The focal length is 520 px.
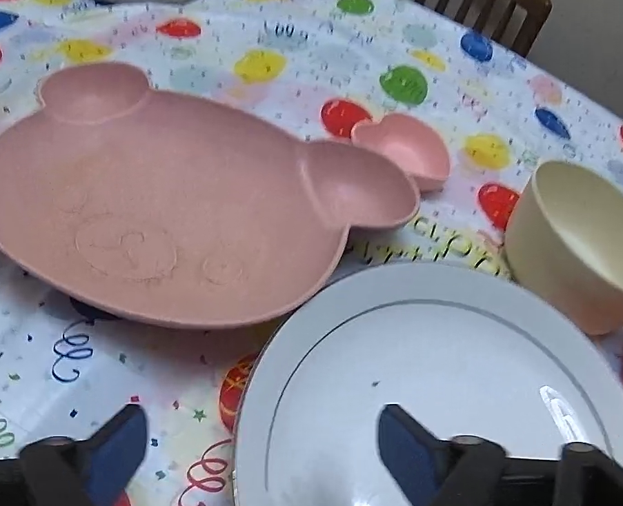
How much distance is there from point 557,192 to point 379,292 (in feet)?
0.55

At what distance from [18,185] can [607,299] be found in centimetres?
31.6

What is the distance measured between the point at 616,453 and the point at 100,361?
0.806 ft

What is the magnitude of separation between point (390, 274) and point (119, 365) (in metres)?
0.13

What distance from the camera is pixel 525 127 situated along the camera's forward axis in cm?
44.7

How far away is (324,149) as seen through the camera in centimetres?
28.7

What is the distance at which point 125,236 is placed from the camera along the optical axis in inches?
9.53

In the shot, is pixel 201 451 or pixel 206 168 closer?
pixel 201 451

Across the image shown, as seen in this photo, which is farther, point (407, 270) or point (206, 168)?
point (206, 168)

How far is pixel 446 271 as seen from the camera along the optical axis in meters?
0.25

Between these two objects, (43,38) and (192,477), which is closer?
(192,477)

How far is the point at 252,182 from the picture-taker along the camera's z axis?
0.28 meters

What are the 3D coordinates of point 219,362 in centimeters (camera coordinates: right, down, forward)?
(-3.9, 4.7, 21.7)

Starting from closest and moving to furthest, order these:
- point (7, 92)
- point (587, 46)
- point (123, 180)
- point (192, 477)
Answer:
point (192, 477) < point (123, 180) < point (7, 92) < point (587, 46)

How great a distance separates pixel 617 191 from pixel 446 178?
126mm

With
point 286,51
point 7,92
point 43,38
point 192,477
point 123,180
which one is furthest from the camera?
point 286,51

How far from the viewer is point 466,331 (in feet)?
0.82

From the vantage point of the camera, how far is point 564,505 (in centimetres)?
6.9

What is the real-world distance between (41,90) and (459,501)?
0.31 metres

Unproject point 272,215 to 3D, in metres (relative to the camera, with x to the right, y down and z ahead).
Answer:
(-0.020, -0.020, 0.268)

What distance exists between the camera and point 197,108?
291 mm

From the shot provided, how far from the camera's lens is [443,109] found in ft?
1.34

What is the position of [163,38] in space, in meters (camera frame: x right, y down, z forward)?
(-0.118, -0.180, 0.389)
